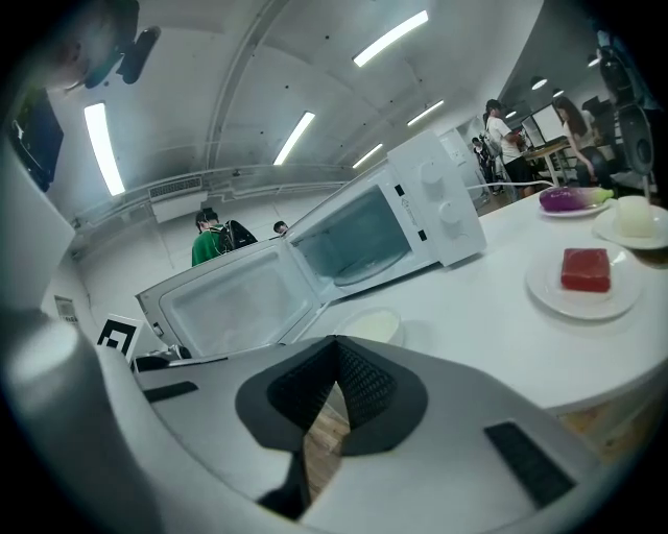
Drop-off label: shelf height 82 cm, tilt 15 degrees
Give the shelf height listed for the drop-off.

82 cm

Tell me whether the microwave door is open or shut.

The microwave door is open.

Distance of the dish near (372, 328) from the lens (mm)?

203

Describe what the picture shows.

A fisheye view past a gripper shows a white microwave on a white table with plates holding a red block and other items, with several people in the background of a bright room.

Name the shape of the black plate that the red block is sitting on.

The plate is white, and it's round.

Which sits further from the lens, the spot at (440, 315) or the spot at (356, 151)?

spot at (356, 151)

